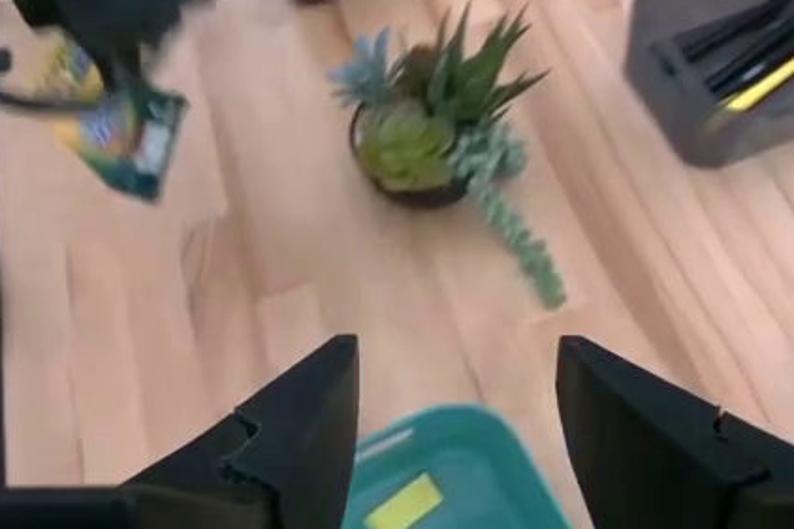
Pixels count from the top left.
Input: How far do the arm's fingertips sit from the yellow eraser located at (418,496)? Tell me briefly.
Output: Distance from the claw tips to the yellow eraser located at (418,496) is estimated at 0.302m.
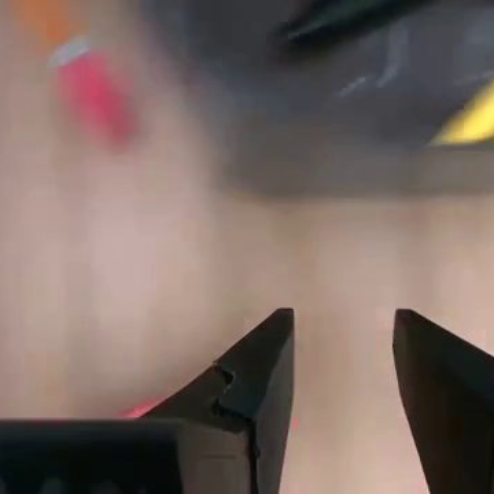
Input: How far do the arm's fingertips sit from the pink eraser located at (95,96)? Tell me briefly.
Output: Distance from the claw tips to the pink eraser located at (95,96) is estimated at 0.099m.
